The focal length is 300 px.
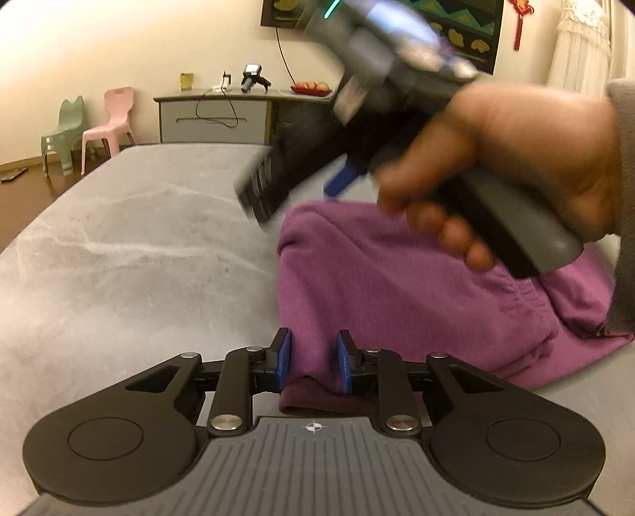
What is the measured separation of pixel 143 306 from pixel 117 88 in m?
2.239

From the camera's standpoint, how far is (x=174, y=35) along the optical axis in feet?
4.297

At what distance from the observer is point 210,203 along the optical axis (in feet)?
1.071

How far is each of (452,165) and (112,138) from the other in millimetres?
2046

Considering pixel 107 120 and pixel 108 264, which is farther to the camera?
pixel 107 120

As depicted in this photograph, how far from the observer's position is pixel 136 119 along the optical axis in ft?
5.431

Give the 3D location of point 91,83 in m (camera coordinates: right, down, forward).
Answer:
(-1.645, -1.374, 1.411)

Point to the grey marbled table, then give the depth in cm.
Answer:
[139,257], 23.7 cm

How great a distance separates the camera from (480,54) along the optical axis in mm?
1288

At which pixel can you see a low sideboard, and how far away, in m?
(214,114), 1.380 m

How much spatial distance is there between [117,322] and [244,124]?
149.8 centimetres

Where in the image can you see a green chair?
[63,126]

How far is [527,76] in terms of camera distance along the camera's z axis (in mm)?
1376

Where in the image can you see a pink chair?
(120, 101)

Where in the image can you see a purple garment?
(396, 302)

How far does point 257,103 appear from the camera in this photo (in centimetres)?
135.0

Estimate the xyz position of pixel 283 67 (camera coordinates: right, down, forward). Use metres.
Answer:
(-0.189, -1.232, 1.519)

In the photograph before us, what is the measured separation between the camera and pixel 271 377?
99mm

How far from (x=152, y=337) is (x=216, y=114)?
1.537 meters

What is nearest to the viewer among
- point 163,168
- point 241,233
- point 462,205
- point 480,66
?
point 462,205

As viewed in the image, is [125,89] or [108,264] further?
[125,89]

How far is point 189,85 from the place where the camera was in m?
1.532
